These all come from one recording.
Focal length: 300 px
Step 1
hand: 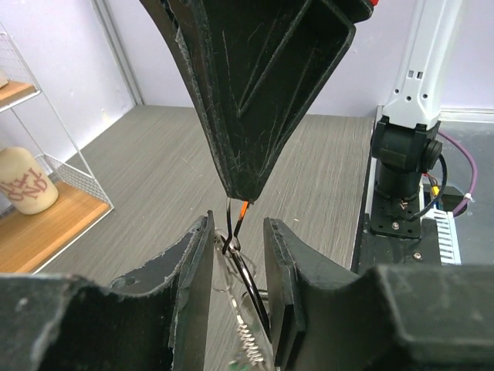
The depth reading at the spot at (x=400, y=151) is 410 mm.
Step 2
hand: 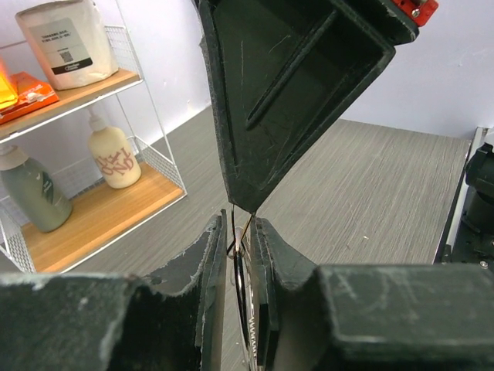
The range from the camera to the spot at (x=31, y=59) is 535 mm.
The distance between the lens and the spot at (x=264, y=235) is 107 mm.
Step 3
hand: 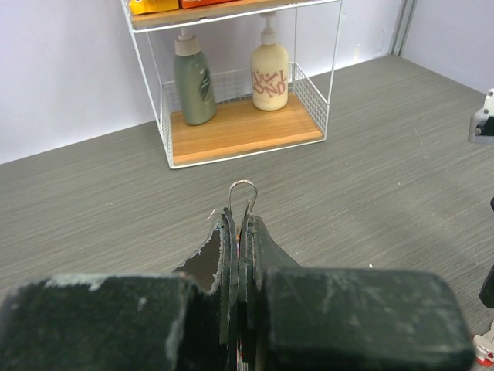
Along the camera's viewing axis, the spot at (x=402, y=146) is 557 mm out.
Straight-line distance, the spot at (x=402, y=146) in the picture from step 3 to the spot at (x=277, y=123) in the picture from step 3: 240 mm.
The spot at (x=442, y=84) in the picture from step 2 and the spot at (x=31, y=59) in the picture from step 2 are 794 mm apart.
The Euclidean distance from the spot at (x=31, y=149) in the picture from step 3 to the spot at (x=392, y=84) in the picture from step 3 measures 831 mm.
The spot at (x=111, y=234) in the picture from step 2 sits 552 mm from the camera.
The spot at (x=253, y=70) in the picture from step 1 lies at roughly 110 mm from the camera.
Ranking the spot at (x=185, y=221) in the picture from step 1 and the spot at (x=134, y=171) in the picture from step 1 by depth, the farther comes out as the spot at (x=134, y=171) in the picture from step 1.
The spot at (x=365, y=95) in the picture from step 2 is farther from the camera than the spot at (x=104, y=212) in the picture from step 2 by 120 mm.
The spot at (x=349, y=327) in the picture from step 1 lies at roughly 44 mm from the camera.
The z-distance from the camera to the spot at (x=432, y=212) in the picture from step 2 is 491 mm.
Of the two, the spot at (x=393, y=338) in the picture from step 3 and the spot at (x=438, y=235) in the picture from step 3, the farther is the spot at (x=438, y=235) in the picture from step 3.
